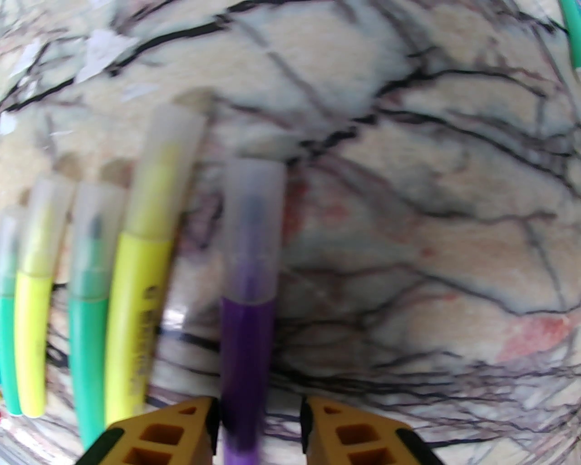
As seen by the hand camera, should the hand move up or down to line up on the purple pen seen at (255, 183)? up
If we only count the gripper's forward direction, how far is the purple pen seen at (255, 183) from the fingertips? around 9 mm
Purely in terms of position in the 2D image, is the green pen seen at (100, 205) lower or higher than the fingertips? higher
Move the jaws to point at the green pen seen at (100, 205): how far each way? left 51 mm / up 54 mm
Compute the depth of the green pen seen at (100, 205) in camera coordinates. around 83 mm
